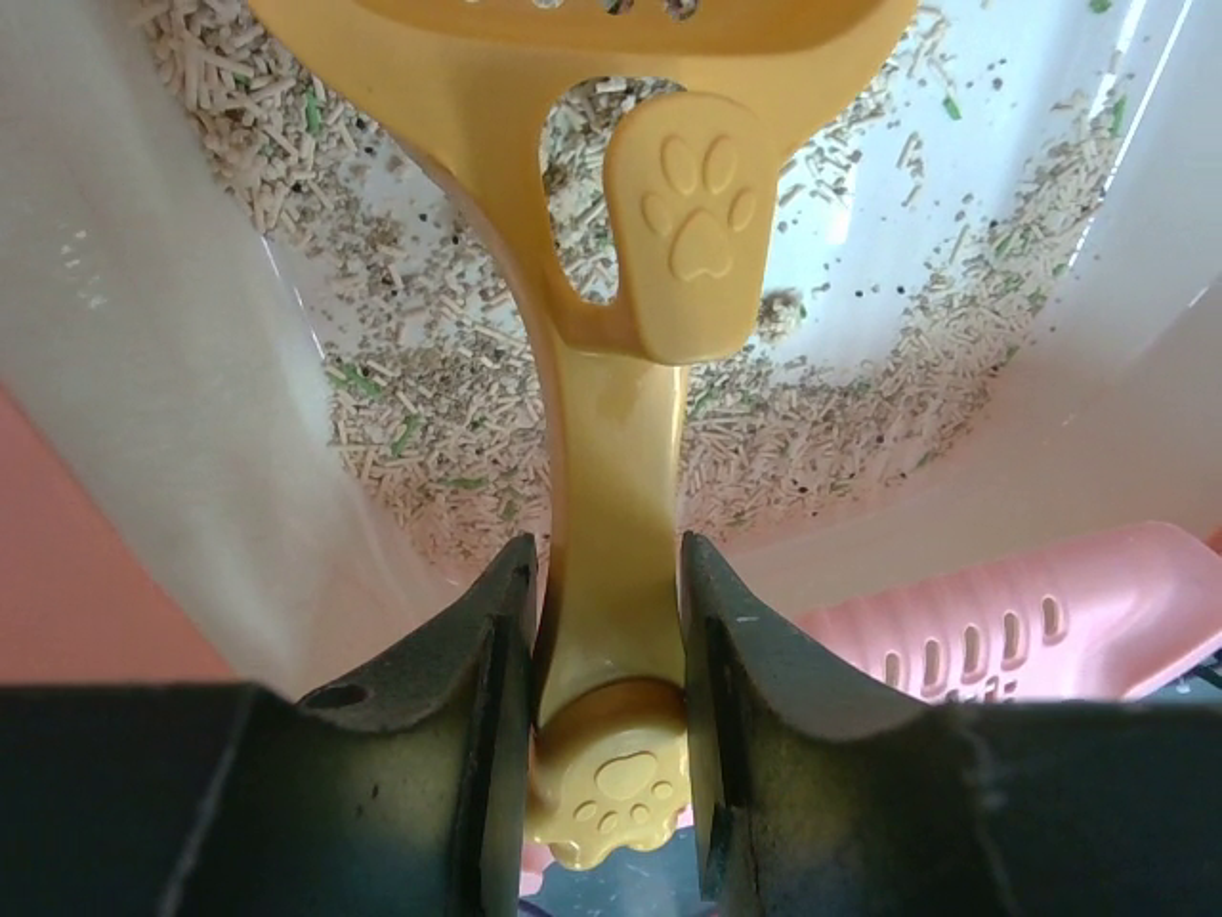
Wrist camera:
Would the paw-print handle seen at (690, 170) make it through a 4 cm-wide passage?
Yes

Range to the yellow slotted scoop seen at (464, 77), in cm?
Roughly 8.8 cm.

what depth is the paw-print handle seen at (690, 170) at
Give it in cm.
Estimated at 8.6 cm.

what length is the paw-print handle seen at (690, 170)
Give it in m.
It's about 0.031 m long.

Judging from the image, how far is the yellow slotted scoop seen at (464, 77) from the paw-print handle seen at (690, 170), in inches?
roughly 1.1 in

